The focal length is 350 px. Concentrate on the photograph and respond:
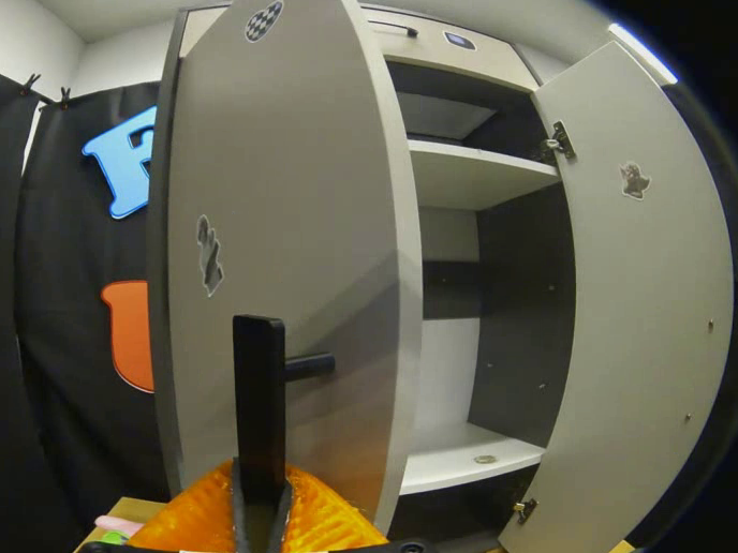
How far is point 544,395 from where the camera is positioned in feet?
1.430

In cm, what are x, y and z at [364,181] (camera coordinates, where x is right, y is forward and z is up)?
(0.0, 12.3, 3.9)

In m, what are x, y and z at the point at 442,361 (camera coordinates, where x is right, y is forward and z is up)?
(0.142, 0.610, -0.171)

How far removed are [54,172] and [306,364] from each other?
0.930 m

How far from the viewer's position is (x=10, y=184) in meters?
0.457

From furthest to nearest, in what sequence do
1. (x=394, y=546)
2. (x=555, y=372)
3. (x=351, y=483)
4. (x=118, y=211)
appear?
(x=118, y=211), (x=555, y=372), (x=351, y=483), (x=394, y=546)

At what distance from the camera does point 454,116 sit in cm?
52.8

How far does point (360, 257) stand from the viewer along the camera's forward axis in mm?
123

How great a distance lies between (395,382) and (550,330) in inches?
16.76

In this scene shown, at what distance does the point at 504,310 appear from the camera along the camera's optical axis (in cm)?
56.5

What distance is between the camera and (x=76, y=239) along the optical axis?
57.0cm

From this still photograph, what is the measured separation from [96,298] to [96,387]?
241 millimetres

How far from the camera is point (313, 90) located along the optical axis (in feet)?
0.444

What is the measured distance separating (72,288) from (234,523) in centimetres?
79.0

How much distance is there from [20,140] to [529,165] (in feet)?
3.565

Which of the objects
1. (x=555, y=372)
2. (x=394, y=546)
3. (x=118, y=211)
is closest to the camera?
(x=394, y=546)

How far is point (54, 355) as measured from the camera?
0.520m

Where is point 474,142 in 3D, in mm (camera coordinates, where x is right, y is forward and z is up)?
(223, 606, 294)

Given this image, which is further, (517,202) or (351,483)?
(517,202)

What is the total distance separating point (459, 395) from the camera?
0.615 metres

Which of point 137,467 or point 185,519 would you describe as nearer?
point 185,519

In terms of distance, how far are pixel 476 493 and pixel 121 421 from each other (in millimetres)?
789

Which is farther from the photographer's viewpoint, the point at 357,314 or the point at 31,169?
the point at 31,169
